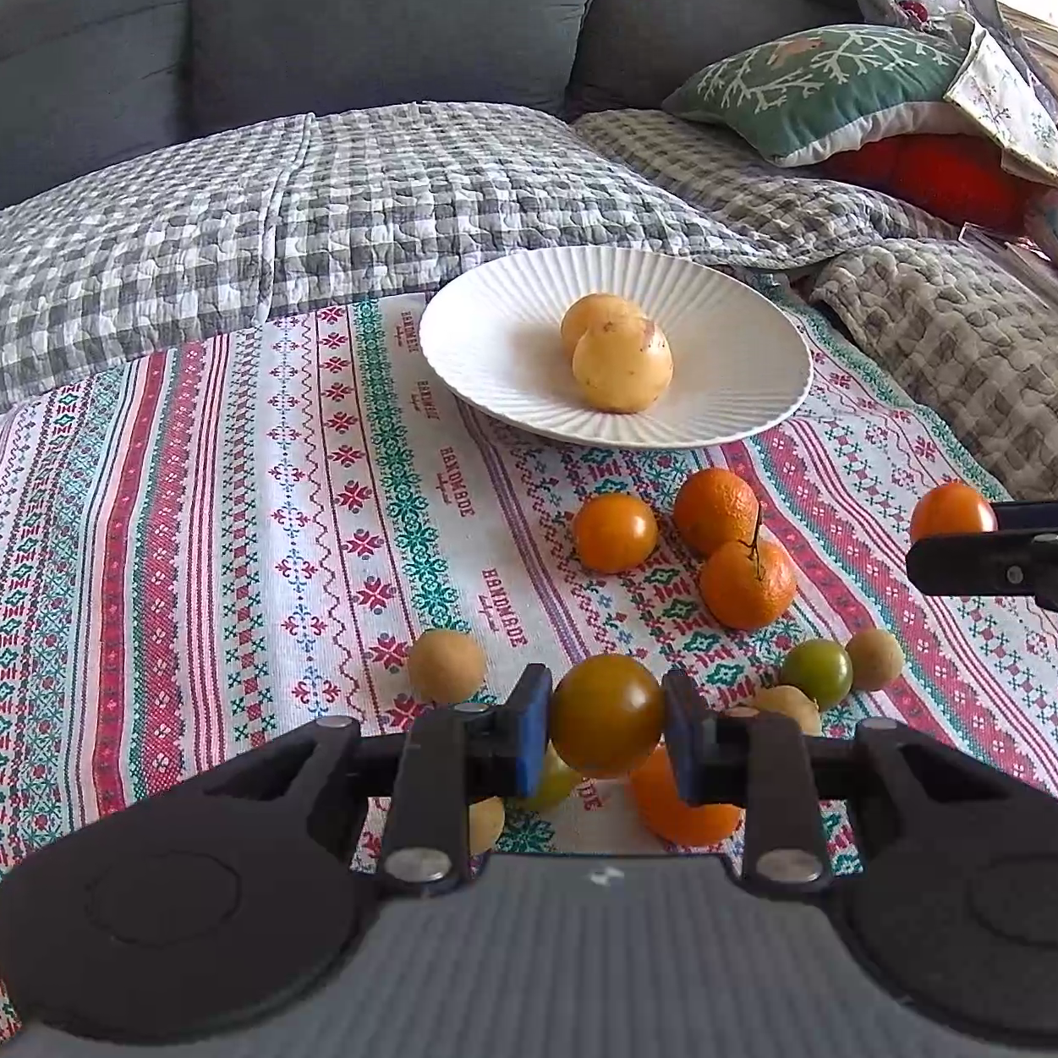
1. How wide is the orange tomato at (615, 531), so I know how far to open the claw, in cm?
3.6 cm
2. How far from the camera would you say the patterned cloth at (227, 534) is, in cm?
24.9 cm
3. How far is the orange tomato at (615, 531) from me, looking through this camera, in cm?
25.5 cm
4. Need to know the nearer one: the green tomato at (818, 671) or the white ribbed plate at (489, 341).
The green tomato
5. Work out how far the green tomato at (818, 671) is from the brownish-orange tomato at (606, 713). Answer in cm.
11.7 cm
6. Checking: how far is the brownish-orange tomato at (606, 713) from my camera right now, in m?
0.135 m
